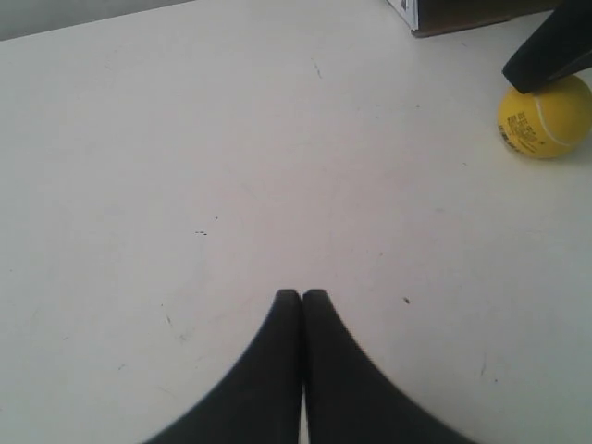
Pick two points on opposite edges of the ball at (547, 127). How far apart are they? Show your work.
Real size ≈ 4.5 cm
Opposite edges: (541, 90), (553, 157)
Size in pixels = √((553 - 541)² + (157 - 90)²) = 68 px
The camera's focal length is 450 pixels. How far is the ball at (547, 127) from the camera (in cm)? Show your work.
Depth = focal length × real size / size in pixels = 450 × 4.5 / 68 = 29.8 cm
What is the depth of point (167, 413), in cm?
21.6
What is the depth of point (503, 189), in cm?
29.3
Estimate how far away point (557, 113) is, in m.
0.283
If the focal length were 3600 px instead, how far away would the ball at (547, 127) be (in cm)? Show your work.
Depth = focal length × real size / size in pixels = 3600 × 4.5 / 68 = 238.2 cm
